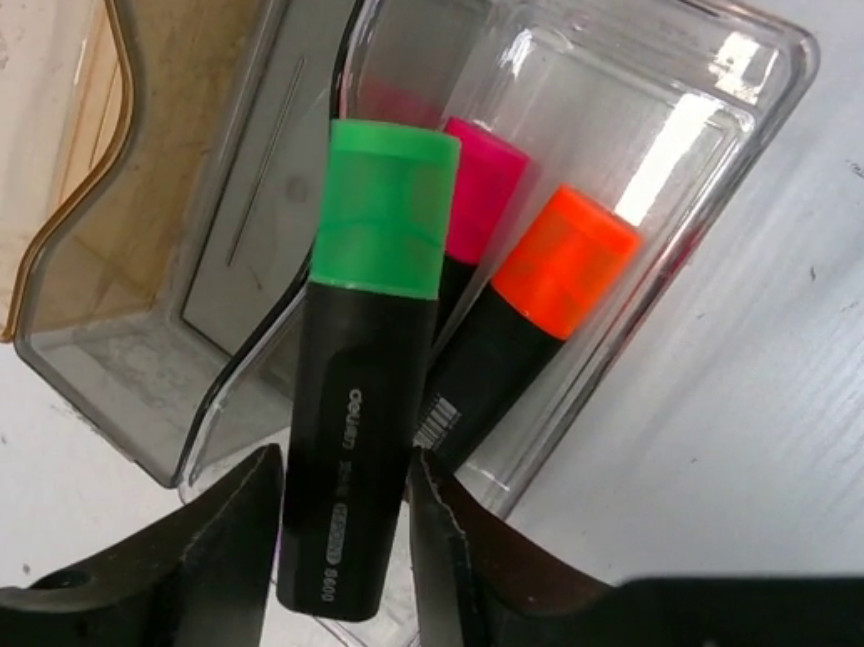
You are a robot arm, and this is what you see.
### Find the true width of the green-capped marker @ (390, 183).
a. 4.7 cm
b. 1.4 cm
c. 2.6 cm
d. 8.5 cm
c

### Give the 3D distance separating the pink-capped marker @ (493, 166) and the orange-capped marker @ (575, 249).
a. 1.0 cm
b. 0.6 cm
c. 1.8 cm
d. 3.2 cm
d

### How far from the camera would you say the green-capped marker @ (390, 183) is?
a. 4.5 cm
b. 7.5 cm
c. 12.4 cm
c

### What is the true length of the green-capped marker @ (390, 183), not its size in pixels?
a. 2.3 cm
b. 10.4 cm
c. 4.9 cm
d. 1.1 cm
b

